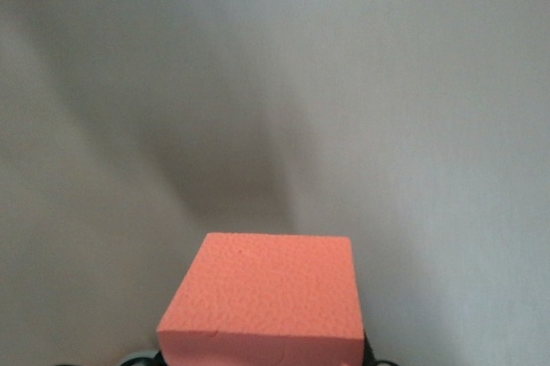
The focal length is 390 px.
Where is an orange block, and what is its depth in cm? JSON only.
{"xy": [260, 329], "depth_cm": 10.6}
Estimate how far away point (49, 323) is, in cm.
30.5
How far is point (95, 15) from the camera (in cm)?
24.0
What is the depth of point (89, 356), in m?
0.311
